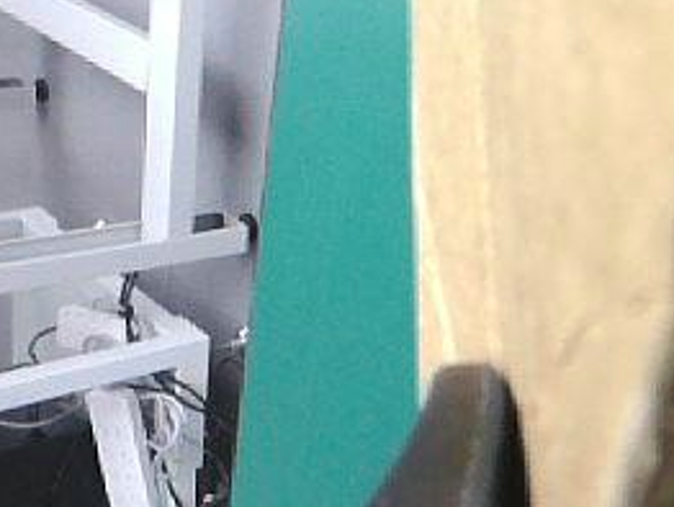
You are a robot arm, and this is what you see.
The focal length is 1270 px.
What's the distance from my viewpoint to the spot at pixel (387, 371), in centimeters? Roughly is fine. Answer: 46
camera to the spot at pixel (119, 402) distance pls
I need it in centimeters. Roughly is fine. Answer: 224
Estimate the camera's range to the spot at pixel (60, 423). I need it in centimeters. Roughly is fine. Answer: 235
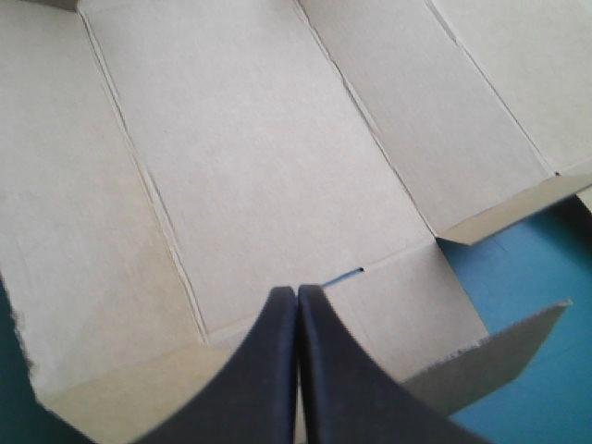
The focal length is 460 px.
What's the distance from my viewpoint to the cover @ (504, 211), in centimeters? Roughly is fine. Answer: 32
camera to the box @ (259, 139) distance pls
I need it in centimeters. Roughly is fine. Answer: 36
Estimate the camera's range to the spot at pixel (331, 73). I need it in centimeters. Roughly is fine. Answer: 39
